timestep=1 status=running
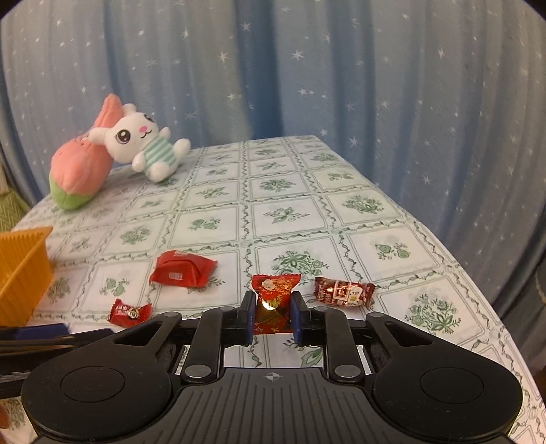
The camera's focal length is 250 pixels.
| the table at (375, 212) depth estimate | 0.299 m |
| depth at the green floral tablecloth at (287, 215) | 0.310 m |
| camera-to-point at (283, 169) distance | 0.427 m |
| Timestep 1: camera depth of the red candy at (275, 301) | 0.136 m |
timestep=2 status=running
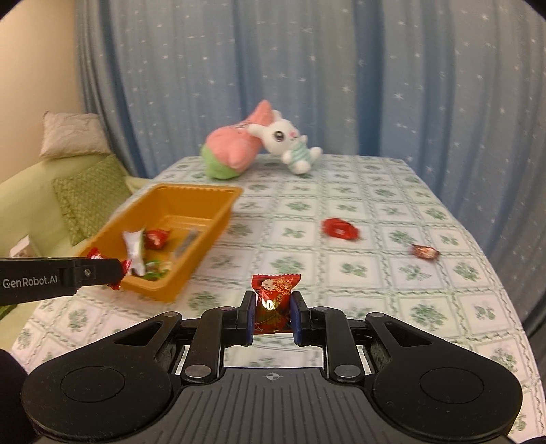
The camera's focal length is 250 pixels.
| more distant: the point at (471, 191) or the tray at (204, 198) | The point at (471, 191) |
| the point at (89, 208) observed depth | 1.028 m |
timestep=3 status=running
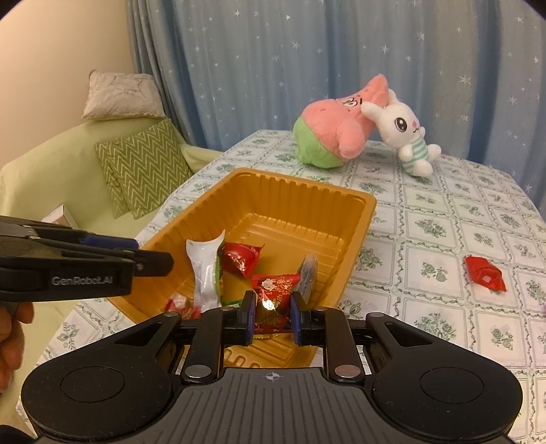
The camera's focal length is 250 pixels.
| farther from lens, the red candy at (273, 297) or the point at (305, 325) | The red candy at (273, 297) |
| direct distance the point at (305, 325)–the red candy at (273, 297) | 0.044 m |
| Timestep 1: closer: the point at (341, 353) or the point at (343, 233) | The point at (341, 353) |
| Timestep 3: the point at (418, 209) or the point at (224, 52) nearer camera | The point at (418, 209) |
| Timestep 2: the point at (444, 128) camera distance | 0.678 m |
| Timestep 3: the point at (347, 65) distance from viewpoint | 0.683 m |
